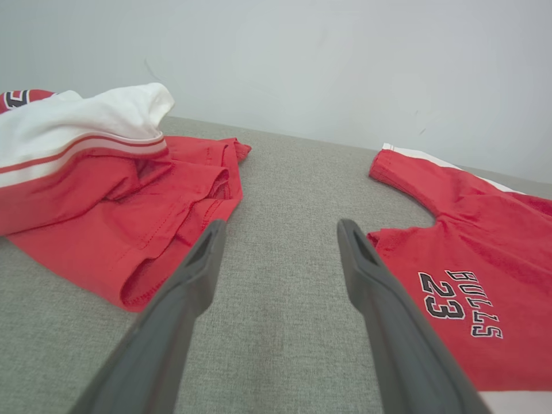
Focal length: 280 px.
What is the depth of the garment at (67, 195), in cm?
18.6
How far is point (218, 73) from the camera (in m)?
0.527
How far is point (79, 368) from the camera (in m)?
0.147
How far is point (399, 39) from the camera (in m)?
0.491
